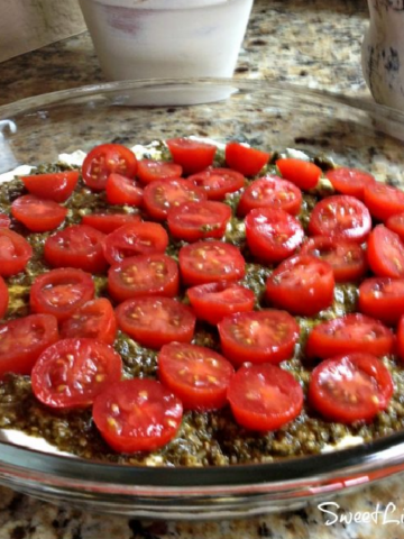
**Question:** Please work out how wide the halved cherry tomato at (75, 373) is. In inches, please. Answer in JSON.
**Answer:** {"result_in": 1.0}

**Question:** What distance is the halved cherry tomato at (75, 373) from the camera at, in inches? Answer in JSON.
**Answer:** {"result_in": 11.6}

